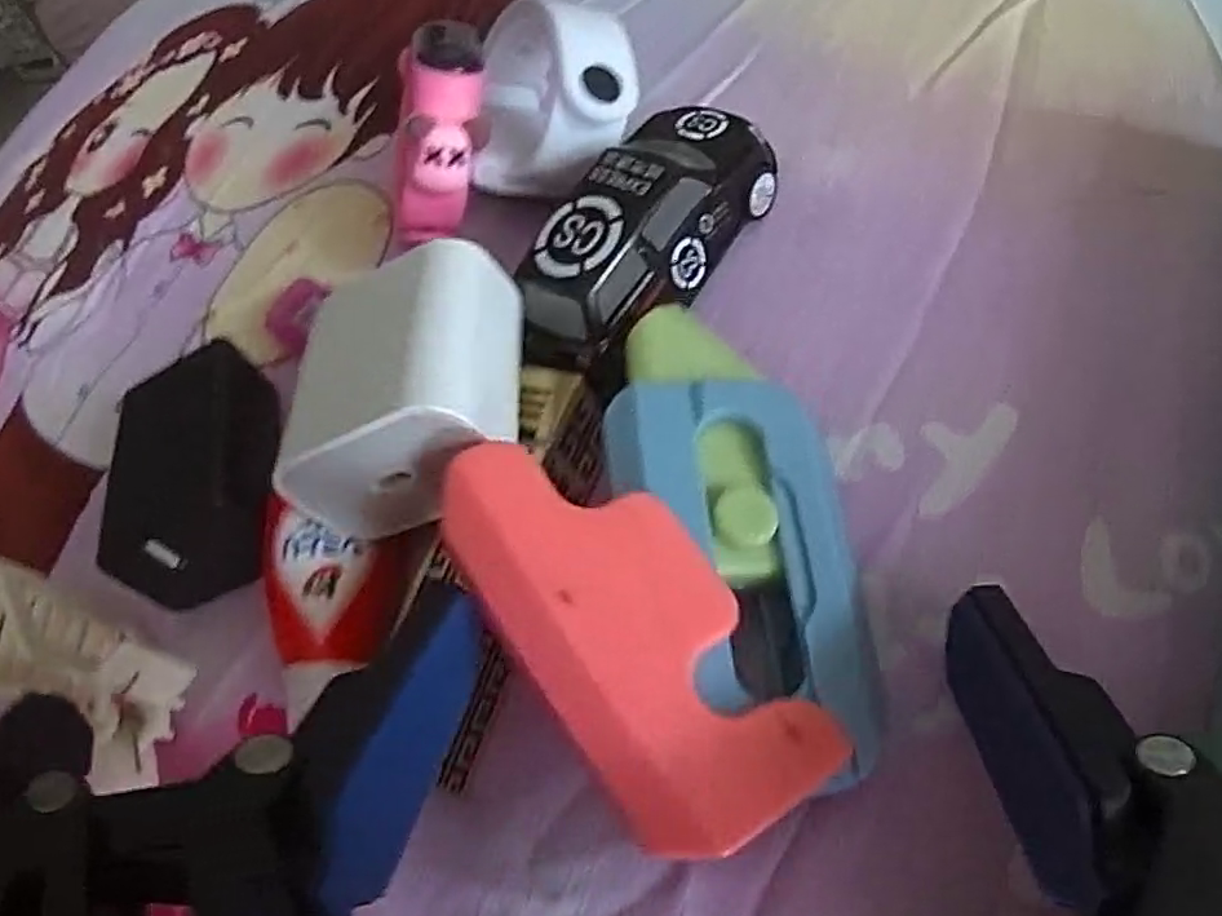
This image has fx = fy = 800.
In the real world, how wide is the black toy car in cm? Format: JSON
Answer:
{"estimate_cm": 3.2}
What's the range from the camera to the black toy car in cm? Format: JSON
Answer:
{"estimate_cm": 15.5}
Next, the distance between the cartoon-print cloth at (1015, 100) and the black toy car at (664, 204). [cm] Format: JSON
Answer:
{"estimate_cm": 9.5}
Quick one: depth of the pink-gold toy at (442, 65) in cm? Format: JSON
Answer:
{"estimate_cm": 16.4}
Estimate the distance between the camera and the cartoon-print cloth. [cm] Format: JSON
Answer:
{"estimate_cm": 17.7}
